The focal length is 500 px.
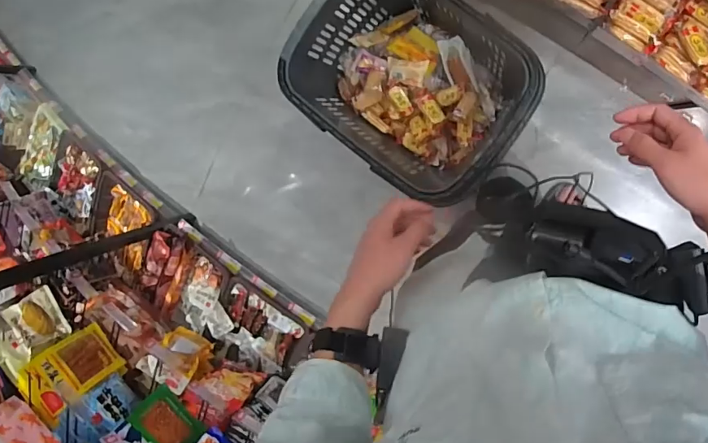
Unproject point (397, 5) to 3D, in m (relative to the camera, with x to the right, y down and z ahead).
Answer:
(0.088, -0.554, 1.208)

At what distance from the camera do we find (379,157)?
1.063m

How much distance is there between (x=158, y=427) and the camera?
1.005 meters

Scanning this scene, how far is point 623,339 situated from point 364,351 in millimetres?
268

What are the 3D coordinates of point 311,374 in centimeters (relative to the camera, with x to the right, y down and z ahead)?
(-4.8, 14.7, 47.4)

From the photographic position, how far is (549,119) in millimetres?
1317

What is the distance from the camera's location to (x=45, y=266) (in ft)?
4.039

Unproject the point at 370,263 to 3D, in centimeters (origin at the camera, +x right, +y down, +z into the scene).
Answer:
(1.7, 4.5, 54.3)

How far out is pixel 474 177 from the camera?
96.8 centimetres

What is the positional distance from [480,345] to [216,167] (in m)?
1.394

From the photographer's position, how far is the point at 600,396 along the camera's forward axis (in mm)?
290

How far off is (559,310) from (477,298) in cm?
8.7

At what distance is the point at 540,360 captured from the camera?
0.318 meters

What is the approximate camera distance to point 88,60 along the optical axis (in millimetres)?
1738

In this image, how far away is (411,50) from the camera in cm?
116.6
